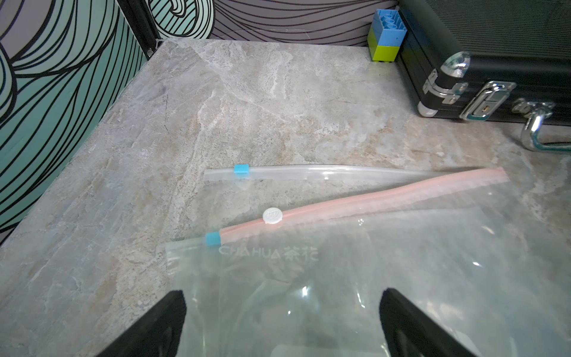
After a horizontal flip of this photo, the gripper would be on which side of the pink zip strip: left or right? right
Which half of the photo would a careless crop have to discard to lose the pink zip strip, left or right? right
